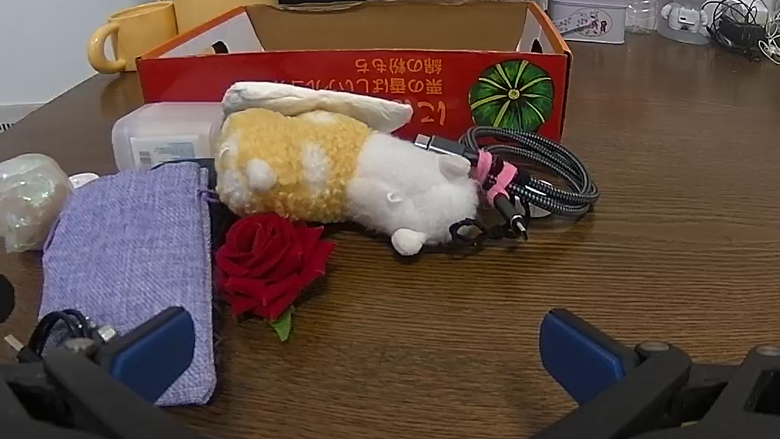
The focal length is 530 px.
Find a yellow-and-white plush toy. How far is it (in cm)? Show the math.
Position in the image: (298, 153)
Endpoints: (220, 134), (478, 197)
Span in pixels = sqrt((478 - 220)**2 + (197 - 134)**2) = 266 px
Physical span ~ 13.0 cm
Distance from the camera = focal length * physical span / span in pixels = 530 * 13.0 / 266 = 25.9 cm
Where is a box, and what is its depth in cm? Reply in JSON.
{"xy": [469, 63], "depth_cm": 34.7}
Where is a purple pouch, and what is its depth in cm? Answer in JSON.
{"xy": [128, 243], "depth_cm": 24.0}
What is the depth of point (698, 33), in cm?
67.0
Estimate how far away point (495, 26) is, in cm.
54.7
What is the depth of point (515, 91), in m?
0.350
